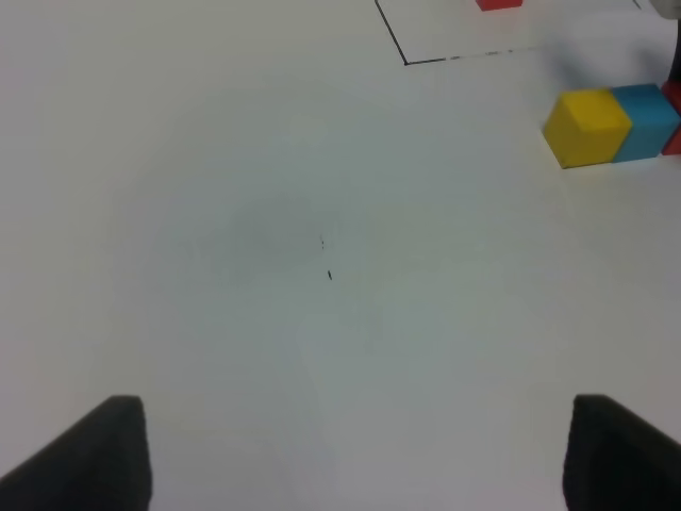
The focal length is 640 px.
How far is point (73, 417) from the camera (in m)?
0.347
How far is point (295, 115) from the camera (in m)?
0.490
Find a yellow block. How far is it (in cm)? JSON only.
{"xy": [587, 127], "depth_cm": 44.4}
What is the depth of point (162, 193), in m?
0.439
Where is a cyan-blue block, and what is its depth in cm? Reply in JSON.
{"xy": [655, 119], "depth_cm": 45.1}
